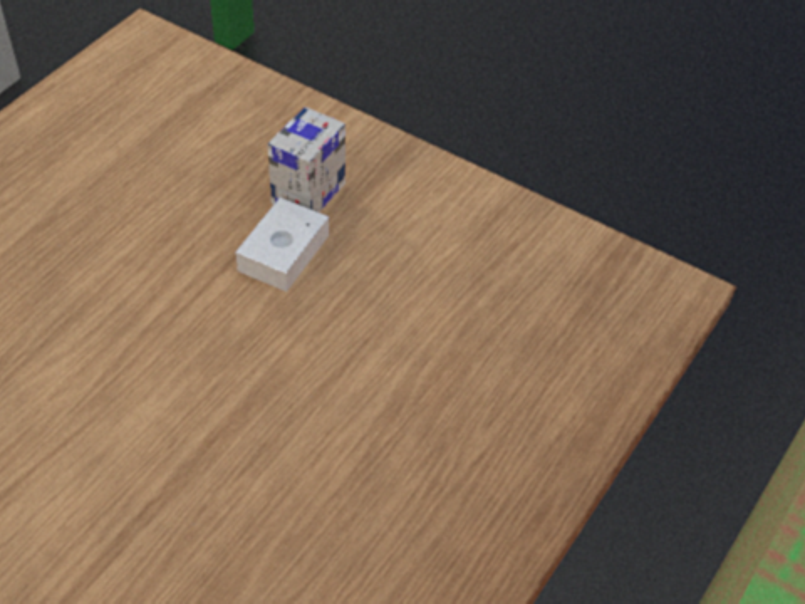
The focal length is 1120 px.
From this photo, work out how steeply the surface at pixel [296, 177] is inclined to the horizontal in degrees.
around 90°
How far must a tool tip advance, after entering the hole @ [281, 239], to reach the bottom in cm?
around 0.9 cm
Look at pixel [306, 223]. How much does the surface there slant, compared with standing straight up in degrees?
around 90°
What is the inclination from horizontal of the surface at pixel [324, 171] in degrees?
around 90°
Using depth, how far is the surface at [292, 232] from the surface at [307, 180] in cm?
around 5.5 cm
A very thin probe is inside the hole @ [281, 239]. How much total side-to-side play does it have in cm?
around 2.4 cm
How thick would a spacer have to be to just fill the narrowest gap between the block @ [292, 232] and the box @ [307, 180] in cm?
around 0.8 cm
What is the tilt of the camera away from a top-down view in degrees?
around 40°
